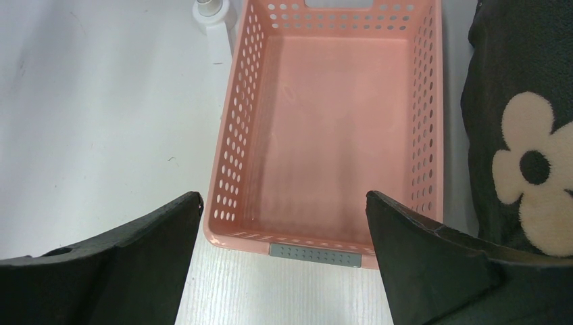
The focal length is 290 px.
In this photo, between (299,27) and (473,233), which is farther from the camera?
(299,27)

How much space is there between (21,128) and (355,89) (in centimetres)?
48.0

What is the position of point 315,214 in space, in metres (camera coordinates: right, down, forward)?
(0.035, 0.060, 0.339)

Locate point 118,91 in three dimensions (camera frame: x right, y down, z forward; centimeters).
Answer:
(-24.0, -10.4, 41.9)

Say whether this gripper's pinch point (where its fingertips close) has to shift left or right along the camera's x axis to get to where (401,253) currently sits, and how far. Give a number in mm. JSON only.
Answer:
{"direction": "right", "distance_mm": 43}

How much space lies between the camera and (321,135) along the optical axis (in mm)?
362

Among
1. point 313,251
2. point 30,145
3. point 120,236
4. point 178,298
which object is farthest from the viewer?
point 30,145

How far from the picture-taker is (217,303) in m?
0.332

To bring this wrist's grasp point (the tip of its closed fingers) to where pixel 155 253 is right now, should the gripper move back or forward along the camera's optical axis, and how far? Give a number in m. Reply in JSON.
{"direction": "back", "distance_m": 0.051}

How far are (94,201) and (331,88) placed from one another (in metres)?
0.343

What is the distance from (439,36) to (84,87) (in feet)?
1.544

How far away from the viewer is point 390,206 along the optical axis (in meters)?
0.118

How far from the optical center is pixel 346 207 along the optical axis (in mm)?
337

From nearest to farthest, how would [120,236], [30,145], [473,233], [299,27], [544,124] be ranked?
1. [120,236]
2. [544,124]
3. [473,233]
4. [299,27]
5. [30,145]

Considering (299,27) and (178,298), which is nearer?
(178,298)

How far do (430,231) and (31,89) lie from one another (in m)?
0.570

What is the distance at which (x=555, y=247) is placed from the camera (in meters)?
0.163

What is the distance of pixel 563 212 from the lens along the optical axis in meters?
0.158

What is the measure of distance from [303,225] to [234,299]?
0.114 metres

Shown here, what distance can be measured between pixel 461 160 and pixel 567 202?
0.611ft

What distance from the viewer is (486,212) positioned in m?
0.264

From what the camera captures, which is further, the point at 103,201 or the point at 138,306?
the point at 103,201

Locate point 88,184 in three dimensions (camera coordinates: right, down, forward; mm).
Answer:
(-263, 28, 388)

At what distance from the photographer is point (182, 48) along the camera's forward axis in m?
0.422

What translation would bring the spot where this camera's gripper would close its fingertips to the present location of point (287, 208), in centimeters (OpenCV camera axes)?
(0.4, 3.7, 19.6)

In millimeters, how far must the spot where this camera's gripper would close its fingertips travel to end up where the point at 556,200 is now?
155

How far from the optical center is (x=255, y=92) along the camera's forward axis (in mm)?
371
